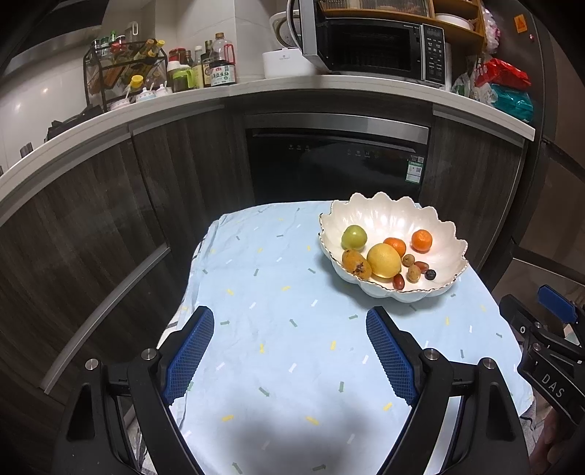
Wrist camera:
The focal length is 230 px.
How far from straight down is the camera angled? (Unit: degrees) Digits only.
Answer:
53
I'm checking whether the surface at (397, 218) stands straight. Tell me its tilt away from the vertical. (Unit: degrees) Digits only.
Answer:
45
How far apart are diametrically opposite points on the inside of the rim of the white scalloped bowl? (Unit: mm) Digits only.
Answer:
269
